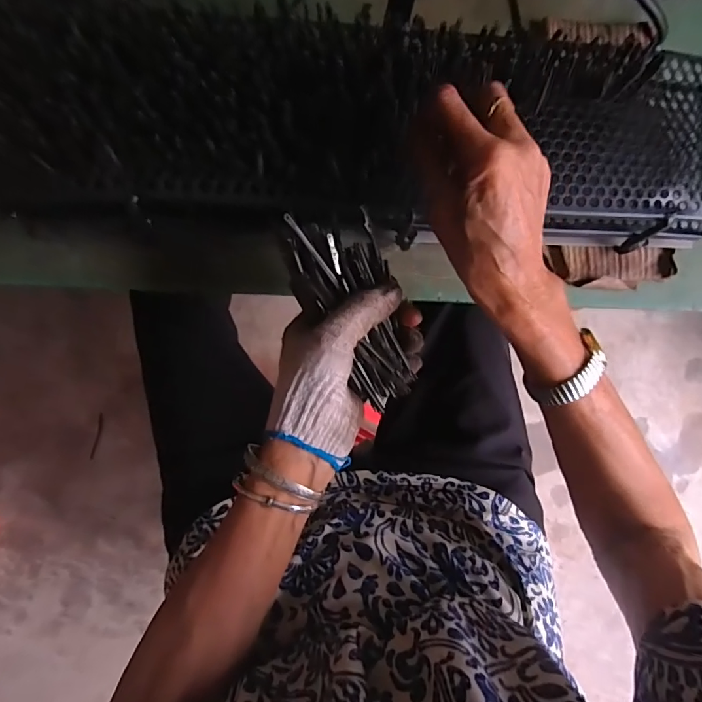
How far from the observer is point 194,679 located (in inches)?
10.98

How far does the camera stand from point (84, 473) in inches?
38.75

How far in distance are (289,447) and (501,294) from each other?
0.163 metres

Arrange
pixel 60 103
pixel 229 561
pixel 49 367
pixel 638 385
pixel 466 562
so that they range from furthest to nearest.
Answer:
pixel 638 385
pixel 49 367
pixel 466 562
pixel 60 103
pixel 229 561

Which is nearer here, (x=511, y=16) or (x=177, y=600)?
(x=177, y=600)

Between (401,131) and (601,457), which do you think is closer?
(601,457)

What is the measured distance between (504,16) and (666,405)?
3.335 ft

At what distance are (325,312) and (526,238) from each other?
13.4 cm

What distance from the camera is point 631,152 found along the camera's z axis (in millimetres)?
387

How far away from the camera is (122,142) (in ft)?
1.103

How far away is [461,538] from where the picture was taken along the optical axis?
41.3 cm

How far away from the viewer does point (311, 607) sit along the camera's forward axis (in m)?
0.341

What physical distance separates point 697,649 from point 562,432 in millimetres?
147

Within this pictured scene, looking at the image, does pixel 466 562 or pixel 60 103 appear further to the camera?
pixel 466 562

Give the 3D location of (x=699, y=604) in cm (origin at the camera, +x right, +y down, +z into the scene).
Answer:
(19.8, 14.4, 23.8)

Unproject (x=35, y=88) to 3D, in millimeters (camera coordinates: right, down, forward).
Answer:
(-197, -163, 327)

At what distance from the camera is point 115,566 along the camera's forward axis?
95.0cm

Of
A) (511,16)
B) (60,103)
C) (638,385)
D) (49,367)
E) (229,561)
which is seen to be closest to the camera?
(229,561)

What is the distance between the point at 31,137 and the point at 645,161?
1.500 ft

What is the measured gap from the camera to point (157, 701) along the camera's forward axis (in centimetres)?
27.2

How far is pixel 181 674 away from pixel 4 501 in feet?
2.923

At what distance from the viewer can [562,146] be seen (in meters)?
0.381

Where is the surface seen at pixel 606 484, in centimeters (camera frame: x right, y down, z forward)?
(18.7, 9.8, 31.8)
